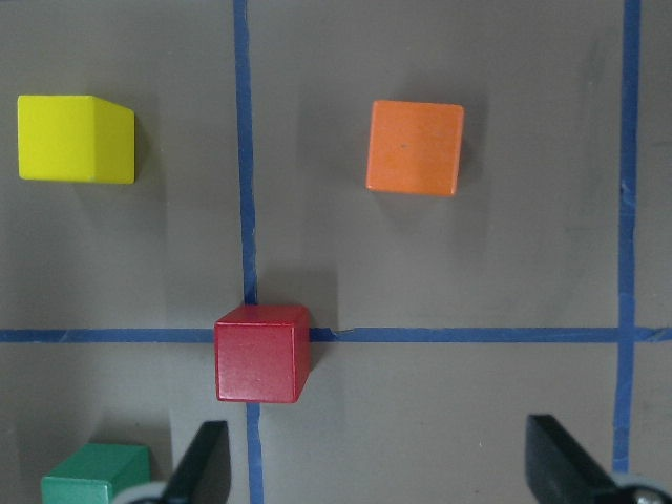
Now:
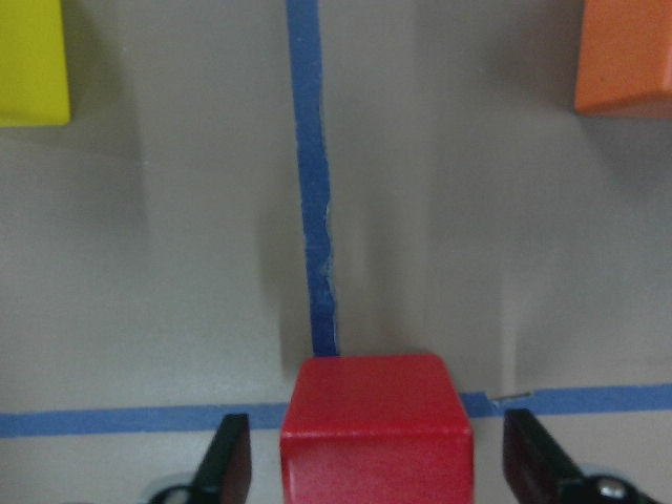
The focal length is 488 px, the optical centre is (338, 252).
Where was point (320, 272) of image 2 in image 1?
[249, 261]
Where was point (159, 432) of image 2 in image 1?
[163, 342]
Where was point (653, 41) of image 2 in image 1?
[367, 168]
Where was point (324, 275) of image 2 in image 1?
[251, 263]
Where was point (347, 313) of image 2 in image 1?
[261, 283]
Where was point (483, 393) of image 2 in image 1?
[329, 328]
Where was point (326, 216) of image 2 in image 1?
[253, 234]
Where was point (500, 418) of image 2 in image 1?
[337, 342]
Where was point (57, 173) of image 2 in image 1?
[124, 206]
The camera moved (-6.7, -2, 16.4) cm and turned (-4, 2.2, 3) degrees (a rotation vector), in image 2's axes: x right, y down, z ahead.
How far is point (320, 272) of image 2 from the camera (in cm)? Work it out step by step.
Match in image 1: (249, 261)
Lens distortion: small
Without the rotation = (249, 261) rotated by (4, -2.2, -3) degrees = (229, 232)
Shift in x = 229 - 320 = -91 px
Pixels from centre = 229 - 338 = -109 px
Depth = (focal length × move right - pixels from centre × move ahead) / shift = (488 × (-6.7) - (-109) × 16.4) / (-91) = (-3269.6 - (-1787.6)) / (-91) = -1482 / (-91) = 16.3 cm
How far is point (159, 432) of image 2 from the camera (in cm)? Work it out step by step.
Match in image 1: (163, 342)
Lens distortion: small
Without the rotation = (163, 342) rotated by (4, -2.2, -3) degrees = (148, 318)
Shift in y = 318 - 432 = -114 px
Pixels from centre = 318 - 252 = 66 px
Depth = (focal length × move down - pixels from centre × move ahead) / shift = (488 × (-2) - 66 × 16.4) / (-114) = (-976 - 1082.4) / (-114) = -2058.4 / (-114) = 18.1 cm
